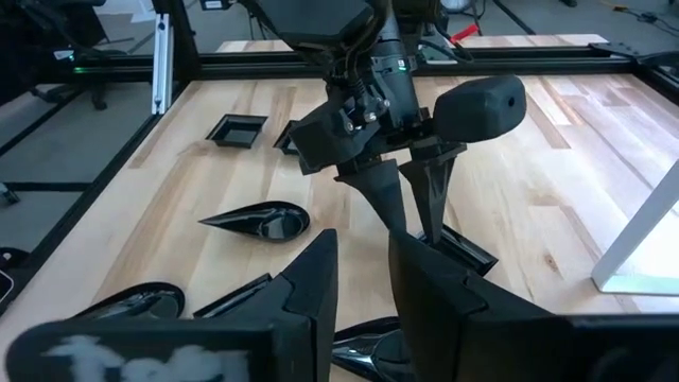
If the robot moves its gripper to the left, does the gripper head toward the white stand at x=640, y=284? Answer: no
The white stand at x=640, y=284 doesn't move. Which way, right or left, does the small black square plate at x=234, y=133 need to travel in the image to reach it? Answer: right
Does pushing the gripper 30 cm ahead make its fingertips undershoot the white stand at x=640, y=284? Answer: no
